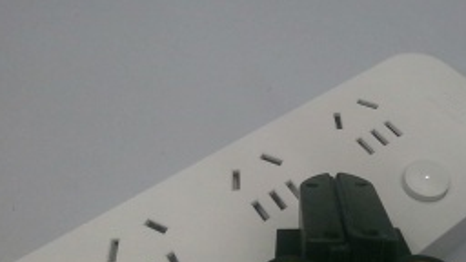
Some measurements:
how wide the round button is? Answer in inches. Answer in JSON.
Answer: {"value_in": 0.6}
